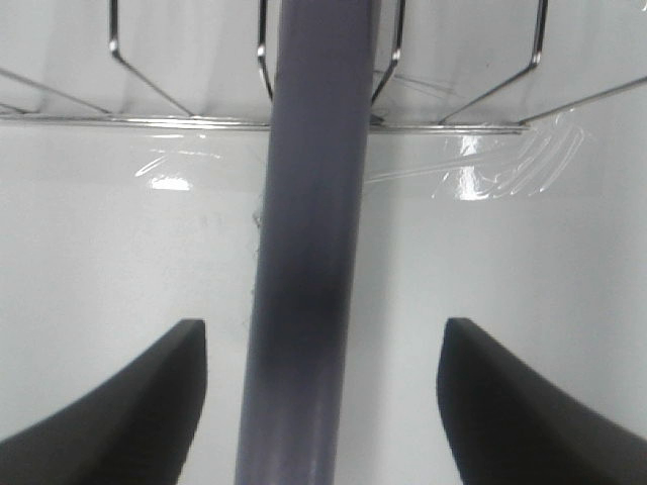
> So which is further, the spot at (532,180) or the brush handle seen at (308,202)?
The spot at (532,180), by depth.
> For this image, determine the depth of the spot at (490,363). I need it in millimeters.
About 95 millimeters.
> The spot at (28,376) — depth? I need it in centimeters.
The depth is 24.8 centimeters.
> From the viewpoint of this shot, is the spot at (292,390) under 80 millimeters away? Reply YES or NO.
NO
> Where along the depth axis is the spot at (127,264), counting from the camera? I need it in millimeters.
Roughly 242 millimeters from the viewpoint.
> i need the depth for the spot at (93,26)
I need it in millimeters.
Its depth is about 227 millimeters.
